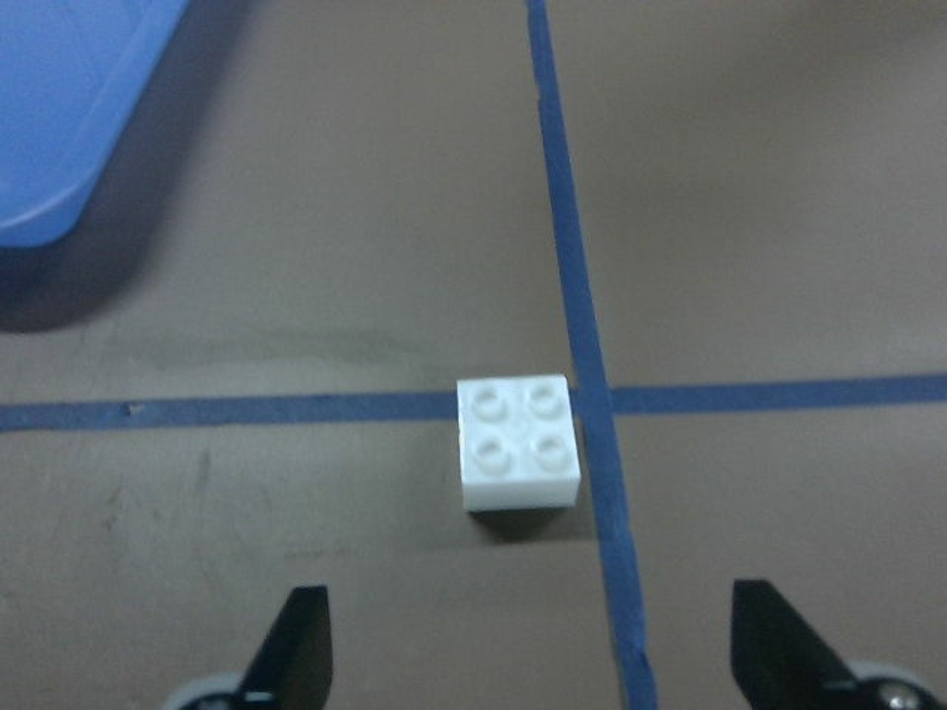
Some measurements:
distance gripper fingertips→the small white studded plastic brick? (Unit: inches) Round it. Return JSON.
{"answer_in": 2}
